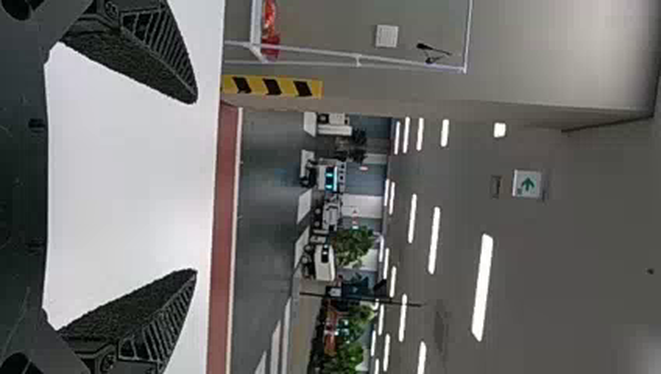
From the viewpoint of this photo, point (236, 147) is 2.984 metres away.
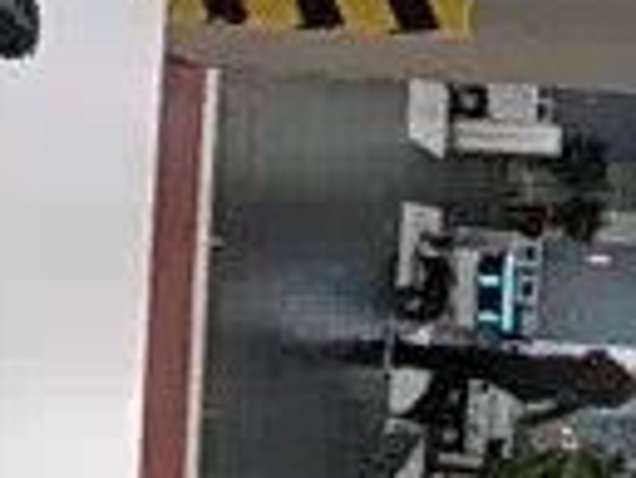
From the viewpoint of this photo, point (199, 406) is 3.264 metres away.
